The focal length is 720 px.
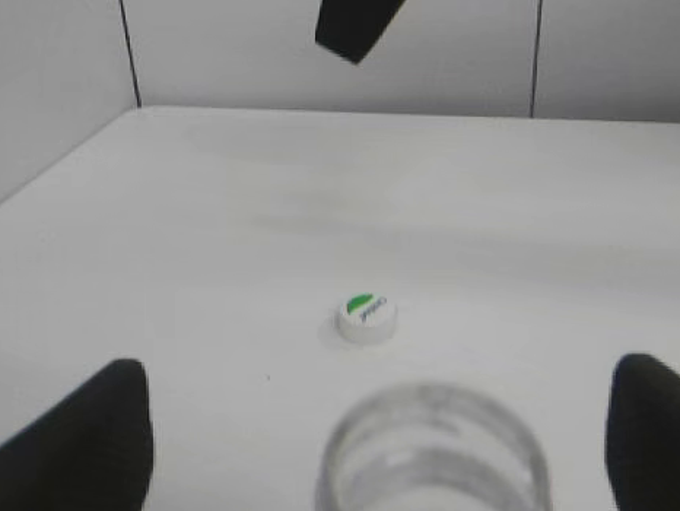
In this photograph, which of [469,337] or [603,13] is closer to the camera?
[469,337]

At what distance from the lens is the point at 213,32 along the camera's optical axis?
0.629 meters

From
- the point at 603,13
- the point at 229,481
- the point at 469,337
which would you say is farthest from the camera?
the point at 603,13

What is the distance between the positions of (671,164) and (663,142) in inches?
1.59

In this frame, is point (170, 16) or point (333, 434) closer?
point (333, 434)

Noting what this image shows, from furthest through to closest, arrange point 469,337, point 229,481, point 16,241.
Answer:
point 16,241 > point 469,337 > point 229,481

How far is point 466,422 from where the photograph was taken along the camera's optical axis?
1.023 ft

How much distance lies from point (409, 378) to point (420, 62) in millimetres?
362

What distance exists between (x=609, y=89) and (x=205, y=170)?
0.347 meters

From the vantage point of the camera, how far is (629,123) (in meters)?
0.593

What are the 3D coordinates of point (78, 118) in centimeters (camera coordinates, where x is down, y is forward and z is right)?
(-10.9, 57.5, -20.8)

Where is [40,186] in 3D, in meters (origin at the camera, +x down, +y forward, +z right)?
(-0.050, 0.516, -0.212)

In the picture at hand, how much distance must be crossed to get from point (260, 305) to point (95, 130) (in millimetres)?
296

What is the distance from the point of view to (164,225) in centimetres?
46.6

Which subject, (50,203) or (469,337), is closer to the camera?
(469,337)

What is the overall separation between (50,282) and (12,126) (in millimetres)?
147

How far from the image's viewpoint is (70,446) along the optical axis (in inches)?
3.62

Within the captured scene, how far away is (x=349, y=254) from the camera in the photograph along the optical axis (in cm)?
43.2

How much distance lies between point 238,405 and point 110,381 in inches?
8.95

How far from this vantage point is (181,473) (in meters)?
0.299

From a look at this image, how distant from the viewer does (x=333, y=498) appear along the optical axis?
28.2cm

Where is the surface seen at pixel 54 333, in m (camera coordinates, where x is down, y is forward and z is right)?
(0.039, 0.378, -0.145)

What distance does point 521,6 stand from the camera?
579mm
